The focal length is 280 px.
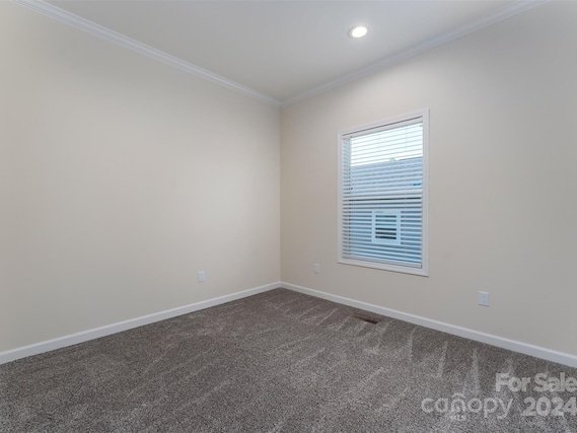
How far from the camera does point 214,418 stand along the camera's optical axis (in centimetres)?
166

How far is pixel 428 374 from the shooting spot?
7.11 ft

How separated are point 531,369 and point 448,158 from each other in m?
1.89

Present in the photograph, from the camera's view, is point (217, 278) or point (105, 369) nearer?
point (105, 369)

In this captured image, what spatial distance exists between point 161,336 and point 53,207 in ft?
5.07

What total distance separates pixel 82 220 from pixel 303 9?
2.78m

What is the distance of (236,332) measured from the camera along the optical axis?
9.41 ft

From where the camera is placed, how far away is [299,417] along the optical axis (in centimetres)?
169

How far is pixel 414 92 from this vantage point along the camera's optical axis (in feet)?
10.3

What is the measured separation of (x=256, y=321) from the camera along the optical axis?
3.14 metres

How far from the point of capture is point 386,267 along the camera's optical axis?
3.38 meters

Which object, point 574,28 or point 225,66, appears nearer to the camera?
point 574,28

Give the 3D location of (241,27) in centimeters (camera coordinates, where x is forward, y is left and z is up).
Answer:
(270, 45, 182)

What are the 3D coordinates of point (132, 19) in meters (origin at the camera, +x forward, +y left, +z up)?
(2.53, 1.44, 1.81)

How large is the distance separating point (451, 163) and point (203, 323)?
10.1ft

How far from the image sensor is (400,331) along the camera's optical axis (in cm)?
295

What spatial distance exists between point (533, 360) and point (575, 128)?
1.86 meters

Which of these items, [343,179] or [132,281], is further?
[343,179]

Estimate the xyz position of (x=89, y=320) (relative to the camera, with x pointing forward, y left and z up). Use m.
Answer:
(2.61, 1.90, -1.00)

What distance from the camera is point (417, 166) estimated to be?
3155 millimetres

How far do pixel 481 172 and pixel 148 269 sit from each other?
3.49 meters

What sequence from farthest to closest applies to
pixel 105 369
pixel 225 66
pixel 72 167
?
pixel 225 66
pixel 72 167
pixel 105 369

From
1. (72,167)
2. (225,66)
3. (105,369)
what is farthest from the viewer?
(225,66)
